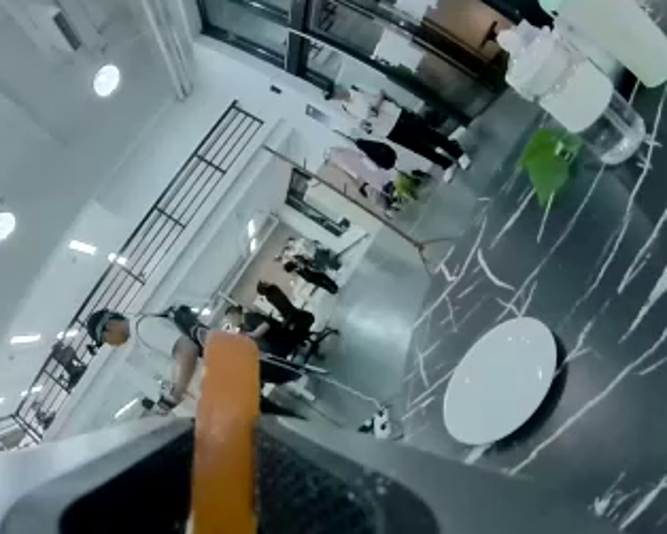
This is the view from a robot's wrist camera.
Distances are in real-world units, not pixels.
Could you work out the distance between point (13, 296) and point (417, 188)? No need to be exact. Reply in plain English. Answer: Approximately 7.5 m.
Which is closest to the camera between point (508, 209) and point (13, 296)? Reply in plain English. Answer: Pretty sure it's point (508, 209).
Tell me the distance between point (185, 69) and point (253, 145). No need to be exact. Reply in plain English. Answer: Best guess: 2.1 m.
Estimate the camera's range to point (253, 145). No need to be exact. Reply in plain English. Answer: Depth: 5.6 m.
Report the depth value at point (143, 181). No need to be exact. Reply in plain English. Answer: Roughly 5.2 m from the viewpoint.
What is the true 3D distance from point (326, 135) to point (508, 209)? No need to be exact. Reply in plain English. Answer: Approximately 5.3 m.
